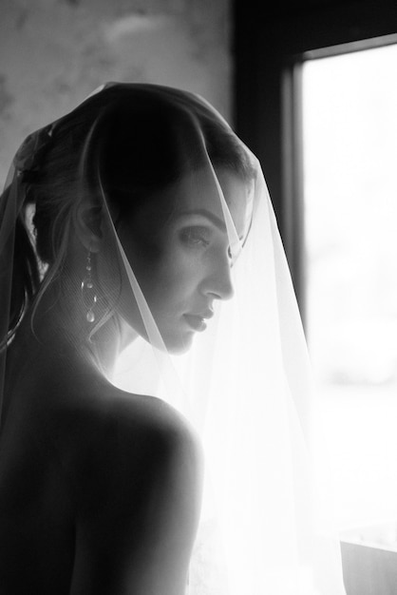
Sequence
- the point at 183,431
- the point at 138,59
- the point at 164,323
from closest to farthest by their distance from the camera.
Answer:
the point at 183,431, the point at 164,323, the point at 138,59

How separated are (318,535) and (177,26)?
135 cm

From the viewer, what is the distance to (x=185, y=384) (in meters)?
0.88

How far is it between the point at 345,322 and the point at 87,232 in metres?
1.15

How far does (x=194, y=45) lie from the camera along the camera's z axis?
180 centimetres

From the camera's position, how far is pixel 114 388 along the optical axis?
2.06 feet

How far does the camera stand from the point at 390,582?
3.98ft

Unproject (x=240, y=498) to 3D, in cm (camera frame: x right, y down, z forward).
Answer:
(4, 21, 76)

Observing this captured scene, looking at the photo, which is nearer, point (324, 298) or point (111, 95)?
point (111, 95)

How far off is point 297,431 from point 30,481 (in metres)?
0.31

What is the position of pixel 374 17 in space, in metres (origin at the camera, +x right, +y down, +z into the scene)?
(0.39, -0.63, 1.60)

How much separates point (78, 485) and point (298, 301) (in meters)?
1.27

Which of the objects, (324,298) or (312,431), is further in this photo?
(324,298)

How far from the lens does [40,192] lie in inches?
31.0

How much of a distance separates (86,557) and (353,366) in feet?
4.25

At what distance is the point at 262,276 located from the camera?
2.68 feet

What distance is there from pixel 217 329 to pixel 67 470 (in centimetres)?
28

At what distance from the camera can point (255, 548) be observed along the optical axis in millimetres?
737

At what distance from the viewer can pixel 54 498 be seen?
594 mm

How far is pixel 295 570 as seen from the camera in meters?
0.76

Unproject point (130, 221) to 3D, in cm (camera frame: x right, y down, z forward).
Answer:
(-7, -8, 71)

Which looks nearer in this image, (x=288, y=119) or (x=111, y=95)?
(x=111, y=95)

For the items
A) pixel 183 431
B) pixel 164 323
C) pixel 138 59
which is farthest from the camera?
pixel 138 59
